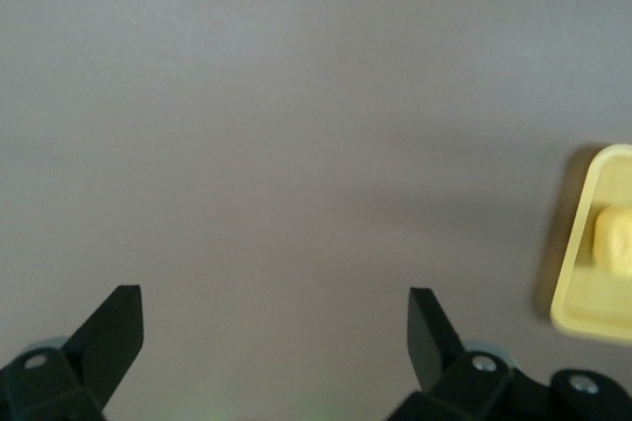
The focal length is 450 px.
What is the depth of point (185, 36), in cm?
60.8
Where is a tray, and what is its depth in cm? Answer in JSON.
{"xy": [571, 264], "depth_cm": 60.4}
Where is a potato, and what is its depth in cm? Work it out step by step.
Pixel: (618, 241)
Edge pixels: (615, 277), (623, 206)
Span in the image = √((623 − 615)² + (277 − 206)²) = 71 px
True span ≈ 9.3 cm
Depth = focal length × true span ÷ span in the image = 450 × 9.3 ÷ 71 = 58.9 cm
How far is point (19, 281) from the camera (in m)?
0.68
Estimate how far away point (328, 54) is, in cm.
59.8
